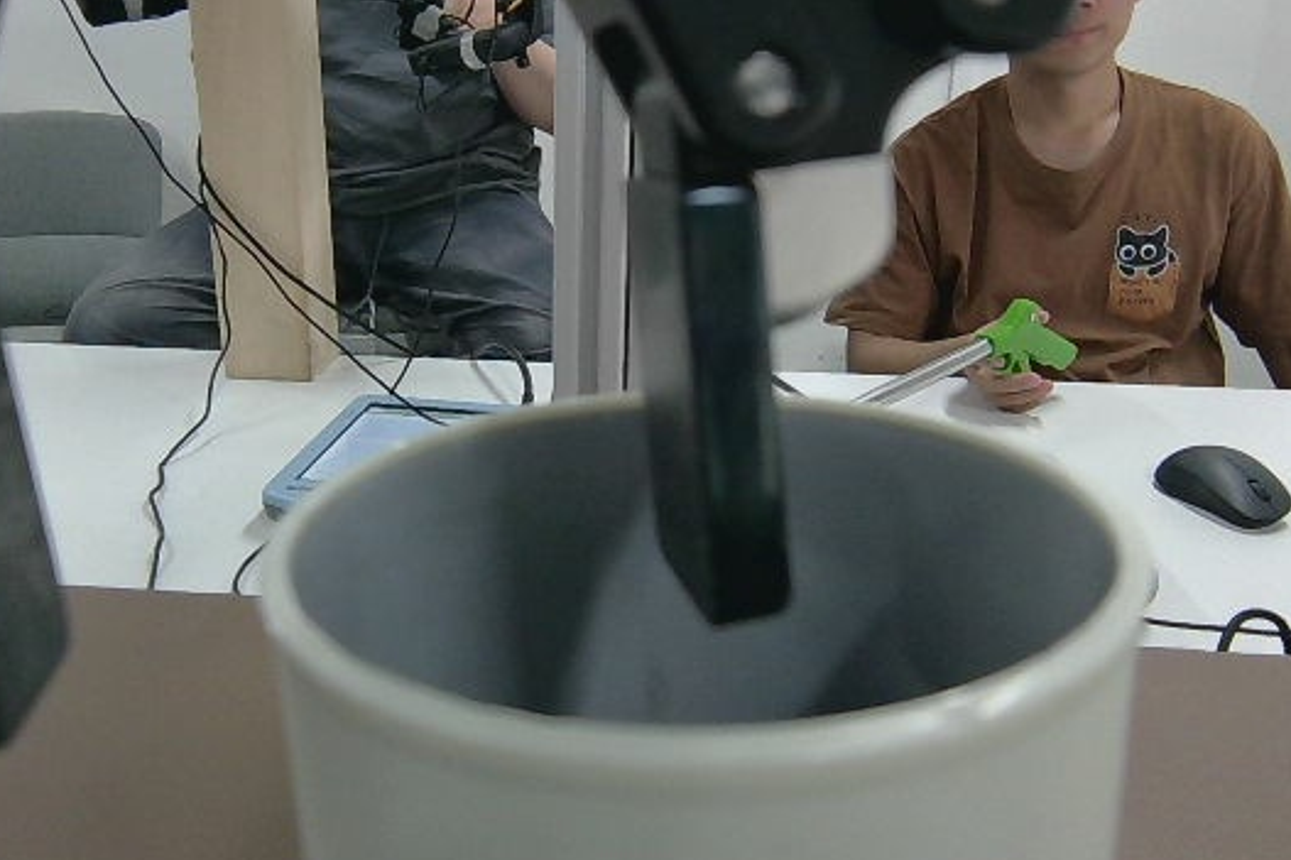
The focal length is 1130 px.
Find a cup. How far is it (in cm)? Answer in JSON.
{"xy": [559, 777], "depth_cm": 8.4}
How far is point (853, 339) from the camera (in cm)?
144.0
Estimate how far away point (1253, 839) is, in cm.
40.5
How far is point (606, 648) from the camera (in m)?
0.168
